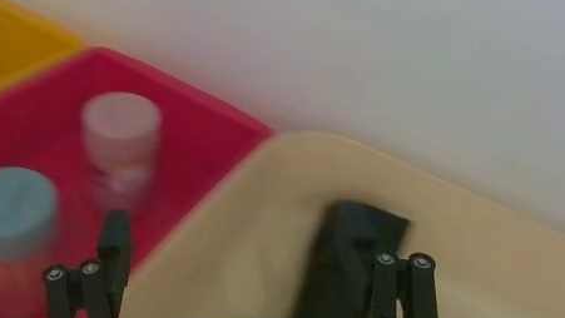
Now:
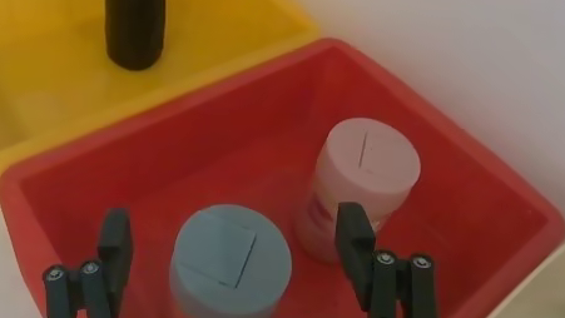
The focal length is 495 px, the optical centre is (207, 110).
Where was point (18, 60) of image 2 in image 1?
out of view
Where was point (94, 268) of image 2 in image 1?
on the gripper
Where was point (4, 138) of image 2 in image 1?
out of view
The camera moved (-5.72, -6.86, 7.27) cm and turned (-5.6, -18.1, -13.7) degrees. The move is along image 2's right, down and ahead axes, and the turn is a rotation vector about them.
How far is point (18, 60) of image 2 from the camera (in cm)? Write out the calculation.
Same point in image 1: out of view, so can't triangulate
Depth ~ 40.2 cm
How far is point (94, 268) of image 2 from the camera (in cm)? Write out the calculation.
Same point in image 1: it moves with the camera, so can't triangulate
Depth ~ 14.4 cm
